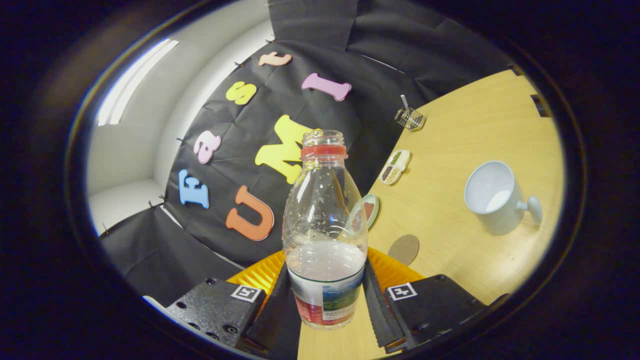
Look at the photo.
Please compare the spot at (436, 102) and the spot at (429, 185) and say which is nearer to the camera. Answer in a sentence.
From the camera's viewpoint, the closer of the spot at (436, 102) and the spot at (429, 185) is the spot at (429, 185).
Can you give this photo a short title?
Robot gripper at work
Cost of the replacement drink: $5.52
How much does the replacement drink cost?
The replacement drink costs $5.52.
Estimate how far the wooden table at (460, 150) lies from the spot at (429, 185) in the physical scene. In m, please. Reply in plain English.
Straight-line distance, the spot at (429, 185) to the wooden table at (460, 150): 0.138 metres.
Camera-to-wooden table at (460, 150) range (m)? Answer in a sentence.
The wooden table at (460, 150) lies at roughly 0.291 metres from the camera.
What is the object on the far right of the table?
A light blue mug
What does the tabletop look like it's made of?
It looks like light-coloured wood.
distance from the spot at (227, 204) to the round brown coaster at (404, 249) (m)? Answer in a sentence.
The distance of the spot at (227, 204) from the round brown coaster at (404, 249) is about 0.977 metres.
